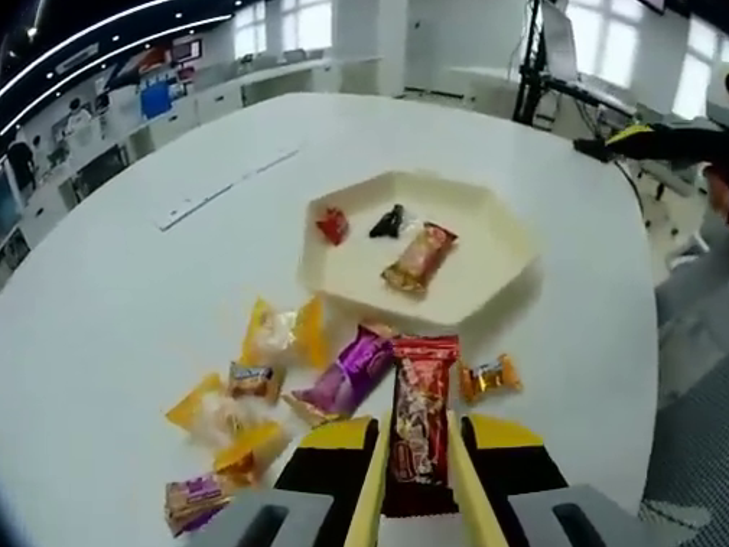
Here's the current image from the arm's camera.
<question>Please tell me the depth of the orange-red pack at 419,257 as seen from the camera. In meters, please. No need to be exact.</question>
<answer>0.25 meters</answer>
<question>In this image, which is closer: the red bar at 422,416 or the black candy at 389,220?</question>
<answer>The red bar</answer>
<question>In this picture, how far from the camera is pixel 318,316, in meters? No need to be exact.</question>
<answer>0.21 meters</answer>
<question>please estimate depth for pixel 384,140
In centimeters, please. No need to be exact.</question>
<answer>52 centimeters</answer>
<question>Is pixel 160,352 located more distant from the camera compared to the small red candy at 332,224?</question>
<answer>No</answer>
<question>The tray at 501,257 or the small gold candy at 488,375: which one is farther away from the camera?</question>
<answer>The tray</answer>
